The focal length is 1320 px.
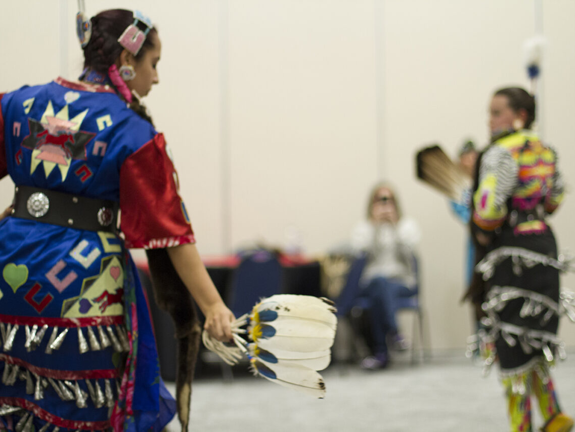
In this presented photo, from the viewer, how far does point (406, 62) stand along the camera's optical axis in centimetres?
1077

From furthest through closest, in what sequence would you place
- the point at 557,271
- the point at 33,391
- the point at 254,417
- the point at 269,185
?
the point at 269,185
the point at 254,417
the point at 557,271
the point at 33,391

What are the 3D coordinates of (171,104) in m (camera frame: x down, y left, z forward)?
(-0.82, 0.86, 9.69)

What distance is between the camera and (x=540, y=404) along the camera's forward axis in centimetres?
480

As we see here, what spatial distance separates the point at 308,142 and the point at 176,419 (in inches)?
186

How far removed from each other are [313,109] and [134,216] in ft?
26.1

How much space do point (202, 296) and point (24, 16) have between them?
3517mm

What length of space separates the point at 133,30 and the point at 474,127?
322 inches

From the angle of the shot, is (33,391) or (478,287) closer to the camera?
(33,391)

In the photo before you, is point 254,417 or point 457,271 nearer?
point 254,417

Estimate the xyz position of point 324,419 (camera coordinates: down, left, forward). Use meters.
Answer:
(0.93, -0.17, 6.04)

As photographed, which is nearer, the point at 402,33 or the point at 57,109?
the point at 57,109

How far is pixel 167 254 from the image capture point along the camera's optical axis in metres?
2.80

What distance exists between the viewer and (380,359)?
900cm

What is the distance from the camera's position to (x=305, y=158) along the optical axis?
413 inches

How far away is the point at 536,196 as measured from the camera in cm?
478

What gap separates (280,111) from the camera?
10461 mm

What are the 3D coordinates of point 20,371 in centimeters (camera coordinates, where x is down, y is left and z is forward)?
(32, 54, 269)

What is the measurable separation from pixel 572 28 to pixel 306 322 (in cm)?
876

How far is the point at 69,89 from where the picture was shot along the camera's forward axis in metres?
2.76

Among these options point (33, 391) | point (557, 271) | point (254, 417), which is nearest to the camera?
point (33, 391)

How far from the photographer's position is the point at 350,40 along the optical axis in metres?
10.7

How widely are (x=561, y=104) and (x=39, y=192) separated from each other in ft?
28.2
